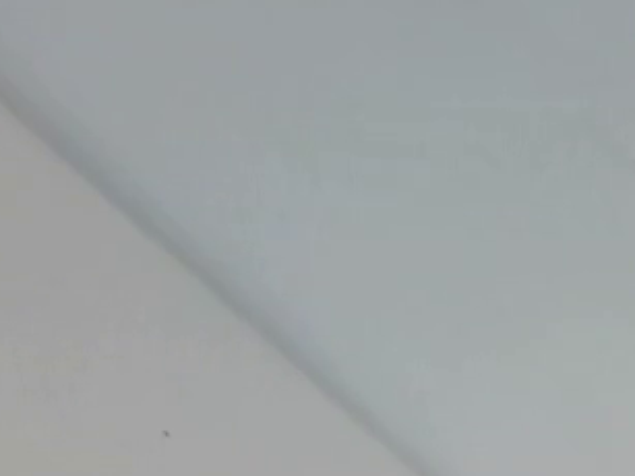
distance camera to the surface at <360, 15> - 58.9 cm.
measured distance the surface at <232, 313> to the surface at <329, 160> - 9.8 cm.
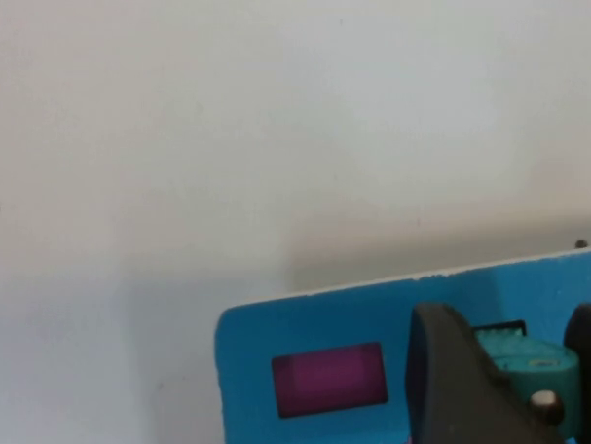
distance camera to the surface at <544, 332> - 12.3 cm.
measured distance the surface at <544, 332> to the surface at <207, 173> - 9.3 cm.
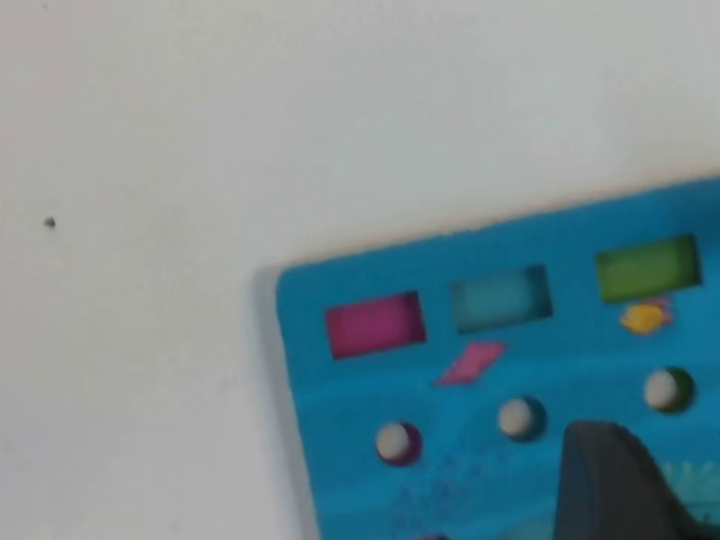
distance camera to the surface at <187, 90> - 21.5 cm.
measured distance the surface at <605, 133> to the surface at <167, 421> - 12.8 cm.
